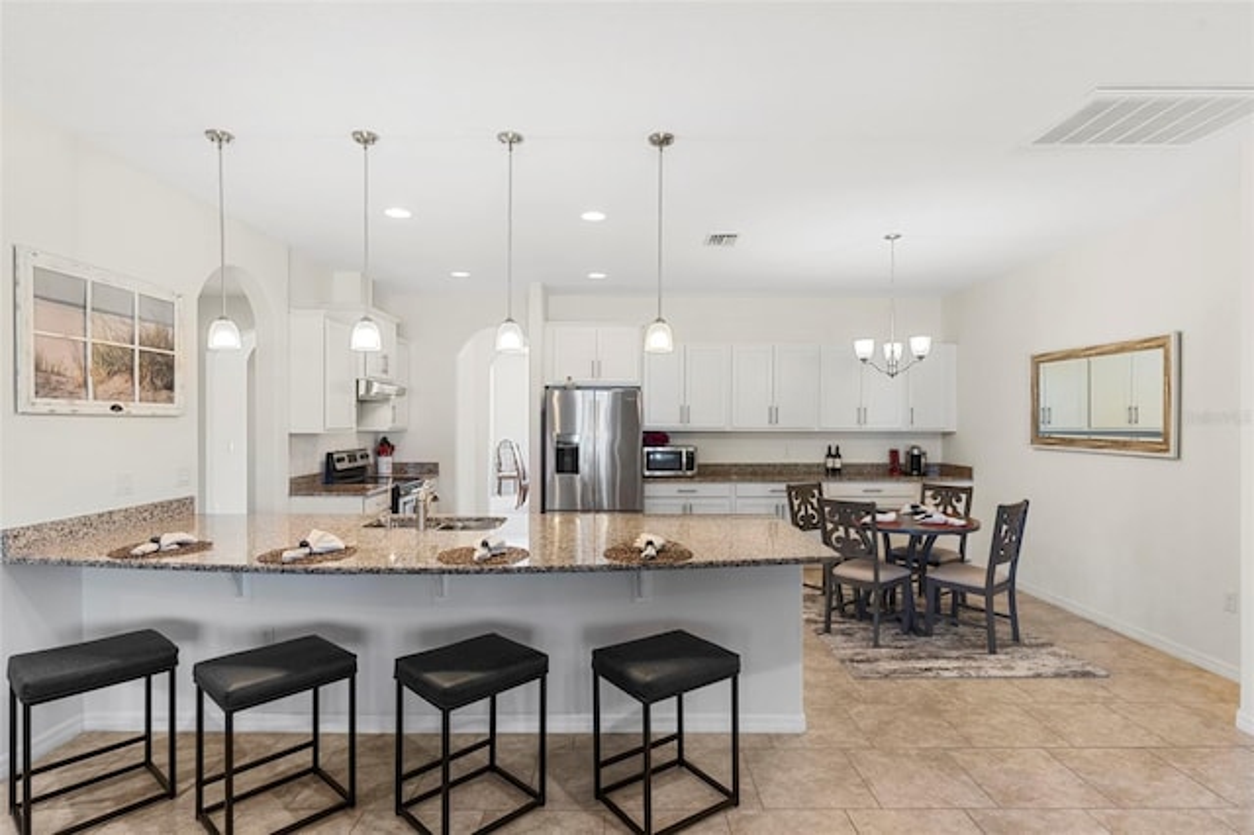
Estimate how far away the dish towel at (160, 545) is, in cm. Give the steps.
Opposite edges: (129, 552), (198, 539)
True size: about 27.7 cm
Size in the image = sqrt((198 - 129)^2 + (552 - 539)^2) = 70 px
Focal length: about 660 px
Distance = focal length * true size / size in the image = 660 * 27.7 / 70 = 261.2 cm
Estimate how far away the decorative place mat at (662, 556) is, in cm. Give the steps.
Opposite edges: (604, 553), (693, 553)
True size: about 34.1 cm
Size in the image = 693 - 604 = 89 px
Distance = focal length * true size / size in the image = 660 * 34.1 / 89 = 252.9 cm
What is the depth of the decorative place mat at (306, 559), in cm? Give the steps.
Opposite edges: (256, 557), (354, 555)
True size: about 37.0 cm
Size in the image = sqrt((354 - 256)^2 + (557 - 555)^2) = 98 px
Distance = focal length * true size / size in the image = 660 * 37.0 / 98 = 249.2 cm
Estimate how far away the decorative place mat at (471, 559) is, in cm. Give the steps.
Opposite edges: (437, 557), (529, 555)
True size: about 34.9 cm
Size in the image = sqrt((529 - 437)^2 + (557 - 555)^2) = 92 px
Distance = focal length * true size / size in the image = 660 * 34.9 / 92 = 250.4 cm
